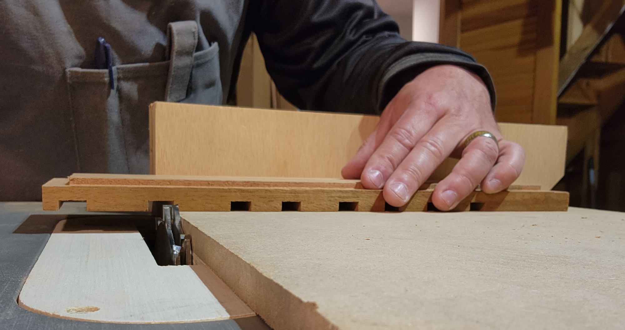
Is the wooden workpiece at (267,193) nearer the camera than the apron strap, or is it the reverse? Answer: The wooden workpiece
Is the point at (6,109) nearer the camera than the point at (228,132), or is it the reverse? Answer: The point at (228,132)
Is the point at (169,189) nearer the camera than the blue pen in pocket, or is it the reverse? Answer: The point at (169,189)
